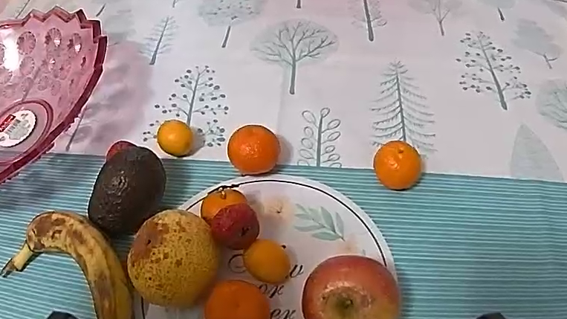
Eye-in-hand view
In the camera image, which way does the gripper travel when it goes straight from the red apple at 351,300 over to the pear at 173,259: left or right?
Left.
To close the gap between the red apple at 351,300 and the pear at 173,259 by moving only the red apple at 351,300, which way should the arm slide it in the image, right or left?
Left.
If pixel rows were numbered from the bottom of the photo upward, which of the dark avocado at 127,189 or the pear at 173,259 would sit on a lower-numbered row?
The pear.
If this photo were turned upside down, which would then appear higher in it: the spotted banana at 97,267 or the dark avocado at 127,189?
The spotted banana.
